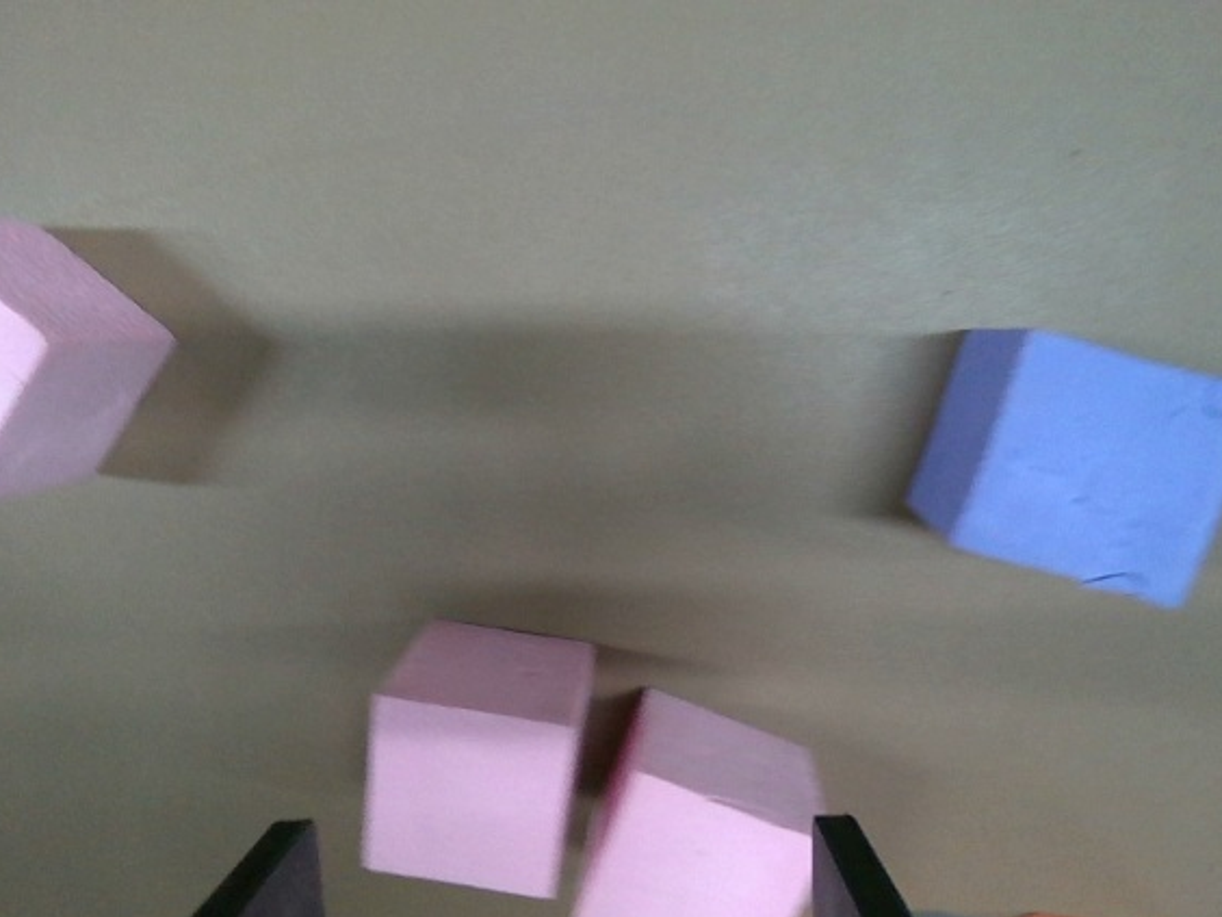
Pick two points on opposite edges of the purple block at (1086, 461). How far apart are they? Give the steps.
Actual size: about 5.8 cm
Edge pixels: (1055, 573), (1117, 352)
Size in the image = sqrt((1117 - 1055)^2 + (573 - 352)^2) = 230 px
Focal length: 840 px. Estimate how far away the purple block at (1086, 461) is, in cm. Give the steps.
Distance from the camera = focal length * actual size / size in the image = 840 * 5.8 / 230 = 21.2 cm
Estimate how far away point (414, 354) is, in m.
0.283
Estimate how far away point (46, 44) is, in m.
0.272
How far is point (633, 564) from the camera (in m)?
0.292
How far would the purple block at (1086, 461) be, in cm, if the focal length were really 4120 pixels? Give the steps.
Distance from the camera = focal length * actual size / size in the image = 4120 * 5.8 / 230 = 103.9 cm
